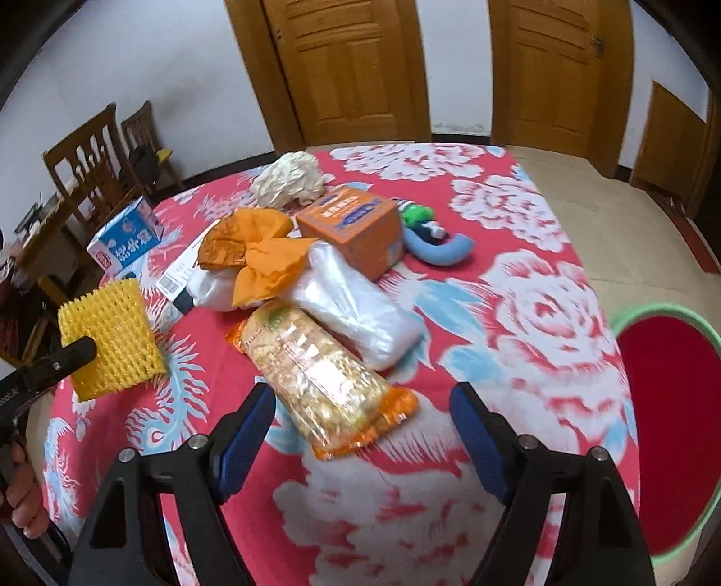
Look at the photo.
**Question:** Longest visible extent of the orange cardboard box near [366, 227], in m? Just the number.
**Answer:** 0.063

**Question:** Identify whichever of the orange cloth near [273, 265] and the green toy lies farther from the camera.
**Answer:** green toy

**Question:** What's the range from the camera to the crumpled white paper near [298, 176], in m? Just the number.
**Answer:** 0.218

